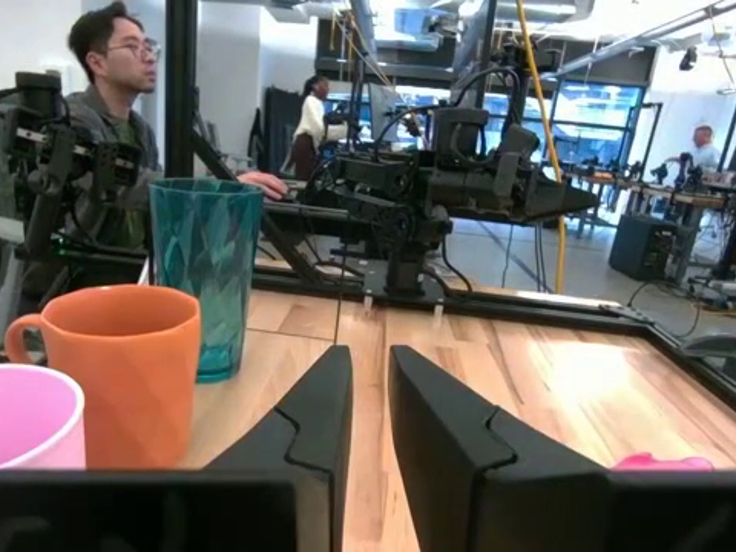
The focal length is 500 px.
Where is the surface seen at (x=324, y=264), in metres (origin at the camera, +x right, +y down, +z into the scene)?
(-0.082, -0.021, 0.910)

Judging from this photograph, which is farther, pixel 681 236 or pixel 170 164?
pixel 681 236

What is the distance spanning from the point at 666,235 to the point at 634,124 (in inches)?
58.79

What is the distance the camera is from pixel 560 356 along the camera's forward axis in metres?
0.66

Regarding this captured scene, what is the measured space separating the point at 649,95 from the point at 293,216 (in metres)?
5.69

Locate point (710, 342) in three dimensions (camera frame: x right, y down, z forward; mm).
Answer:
(440, 86, 673)

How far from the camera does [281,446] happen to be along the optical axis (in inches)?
2.45

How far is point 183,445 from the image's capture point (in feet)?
0.99

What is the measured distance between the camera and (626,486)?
0.04 metres

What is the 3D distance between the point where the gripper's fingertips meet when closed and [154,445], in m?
0.22

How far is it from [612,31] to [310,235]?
18.011ft

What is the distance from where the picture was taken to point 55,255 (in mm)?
778

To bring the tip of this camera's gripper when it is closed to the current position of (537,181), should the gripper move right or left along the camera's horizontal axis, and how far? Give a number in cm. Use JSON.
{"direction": "right", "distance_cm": 19.9}

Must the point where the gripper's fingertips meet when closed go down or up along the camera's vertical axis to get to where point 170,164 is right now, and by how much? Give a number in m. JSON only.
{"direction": "up", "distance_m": 0.184}

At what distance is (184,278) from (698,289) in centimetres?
492.4

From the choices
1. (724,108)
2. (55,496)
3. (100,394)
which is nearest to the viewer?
(55,496)

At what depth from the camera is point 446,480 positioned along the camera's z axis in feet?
0.24

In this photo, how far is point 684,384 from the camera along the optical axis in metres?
0.62

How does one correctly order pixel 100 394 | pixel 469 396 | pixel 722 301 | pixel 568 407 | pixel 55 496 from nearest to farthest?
pixel 55 496 → pixel 469 396 → pixel 100 394 → pixel 568 407 → pixel 722 301

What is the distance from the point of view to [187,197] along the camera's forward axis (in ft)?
1.15

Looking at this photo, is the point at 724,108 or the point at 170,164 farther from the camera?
the point at 724,108

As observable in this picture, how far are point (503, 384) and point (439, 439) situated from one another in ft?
1.70

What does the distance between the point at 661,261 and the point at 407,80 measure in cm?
303.5

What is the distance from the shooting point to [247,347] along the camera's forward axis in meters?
0.49

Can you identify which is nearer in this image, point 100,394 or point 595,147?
point 100,394

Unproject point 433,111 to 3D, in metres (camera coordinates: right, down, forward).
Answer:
(0.086, -0.221, 0.676)

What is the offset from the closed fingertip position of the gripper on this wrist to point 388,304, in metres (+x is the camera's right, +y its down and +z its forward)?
(0.028, 0.024, 0.658)
